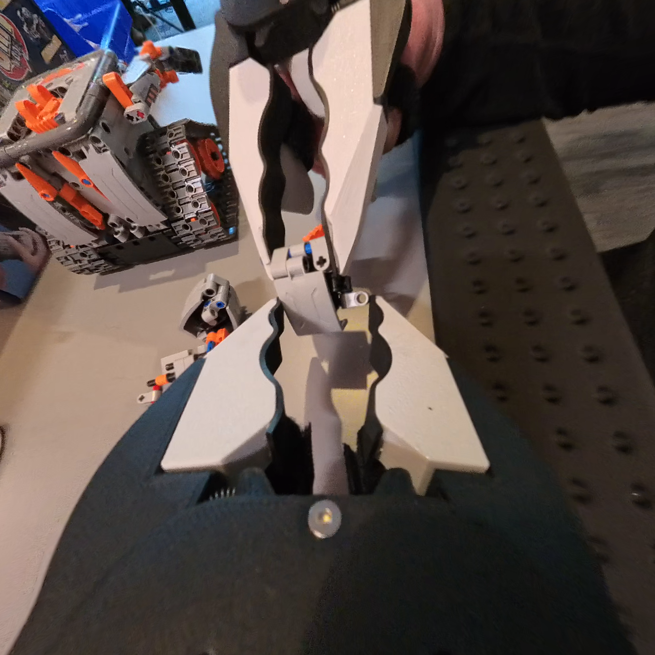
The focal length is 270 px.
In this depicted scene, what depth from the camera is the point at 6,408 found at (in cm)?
23.6

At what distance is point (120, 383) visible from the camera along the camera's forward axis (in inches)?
8.76

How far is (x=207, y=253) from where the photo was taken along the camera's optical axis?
0.259m

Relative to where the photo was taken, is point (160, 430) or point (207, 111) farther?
point (207, 111)

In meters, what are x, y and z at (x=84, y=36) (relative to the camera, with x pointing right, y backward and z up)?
(-0.407, -0.461, 0.487)

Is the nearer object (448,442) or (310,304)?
(448,442)

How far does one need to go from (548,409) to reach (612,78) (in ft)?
0.770

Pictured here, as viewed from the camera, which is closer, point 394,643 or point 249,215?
point 394,643

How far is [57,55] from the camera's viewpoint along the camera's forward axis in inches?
12.80

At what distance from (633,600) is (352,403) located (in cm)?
13.9

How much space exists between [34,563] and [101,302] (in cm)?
19.8

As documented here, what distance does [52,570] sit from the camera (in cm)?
4.6

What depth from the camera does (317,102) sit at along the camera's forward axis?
0.142m

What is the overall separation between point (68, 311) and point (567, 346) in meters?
0.400

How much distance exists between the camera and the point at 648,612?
0.349 feet

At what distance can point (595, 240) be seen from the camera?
3.152 ft

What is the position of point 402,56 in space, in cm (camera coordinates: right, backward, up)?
(3.8, -14.0, 13.8)

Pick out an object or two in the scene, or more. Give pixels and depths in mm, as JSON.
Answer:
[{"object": "small light grey connector", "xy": [357, 299], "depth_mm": 134}, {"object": "black perforated board", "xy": [514, 283], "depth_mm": 167}, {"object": "assembly", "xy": [311, 311], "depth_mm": 128}]
